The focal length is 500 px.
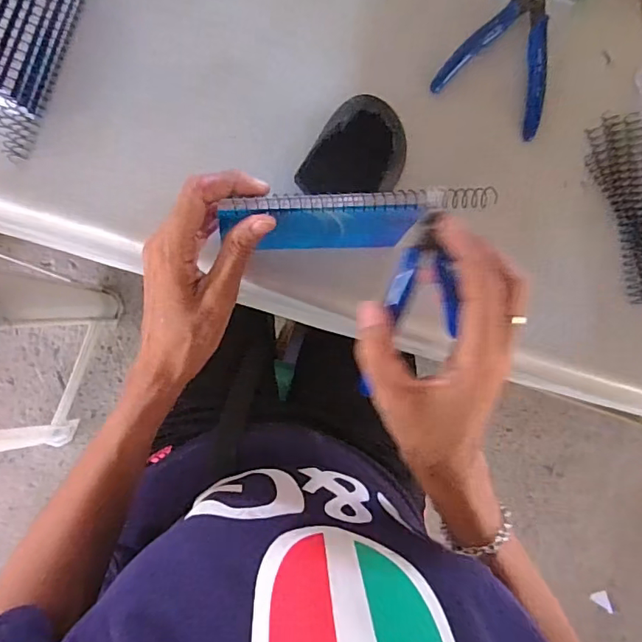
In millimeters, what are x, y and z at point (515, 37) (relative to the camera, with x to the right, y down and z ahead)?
(149, -219, 399)

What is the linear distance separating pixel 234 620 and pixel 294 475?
152 millimetres

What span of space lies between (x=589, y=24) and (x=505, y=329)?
0.31m

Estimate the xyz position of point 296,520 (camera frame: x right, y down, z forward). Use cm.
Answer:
(-1.5, 12.0, 29.9)

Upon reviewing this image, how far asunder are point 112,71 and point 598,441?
50.13 inches

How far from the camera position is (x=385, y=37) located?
388mm

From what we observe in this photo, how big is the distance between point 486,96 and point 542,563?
3.625 ft

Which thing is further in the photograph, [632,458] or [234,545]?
[632,458]

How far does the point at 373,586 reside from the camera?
10.38 inches

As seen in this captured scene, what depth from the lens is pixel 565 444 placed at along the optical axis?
1233 millimetres

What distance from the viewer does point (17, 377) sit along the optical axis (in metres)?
1.04

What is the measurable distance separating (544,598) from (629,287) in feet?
0.80

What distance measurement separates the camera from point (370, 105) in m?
0.36

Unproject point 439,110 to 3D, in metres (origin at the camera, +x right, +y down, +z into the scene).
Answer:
(0.091, -0.163, 0.398)

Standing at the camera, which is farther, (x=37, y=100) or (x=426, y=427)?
(x=37, y=100)

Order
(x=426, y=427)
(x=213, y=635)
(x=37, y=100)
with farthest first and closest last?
(x=37, y=100)
(x=426, y=427)
(x=213, y=635)

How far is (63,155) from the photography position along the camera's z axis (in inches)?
13.81

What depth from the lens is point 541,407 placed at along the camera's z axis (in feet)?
4.06

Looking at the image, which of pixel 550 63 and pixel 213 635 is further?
pixel 550 63

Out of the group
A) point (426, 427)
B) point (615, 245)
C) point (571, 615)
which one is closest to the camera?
point (426, 427)

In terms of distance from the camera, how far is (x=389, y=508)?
346 mm

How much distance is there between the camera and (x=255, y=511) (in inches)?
11.63

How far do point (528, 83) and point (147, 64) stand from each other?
0.29m
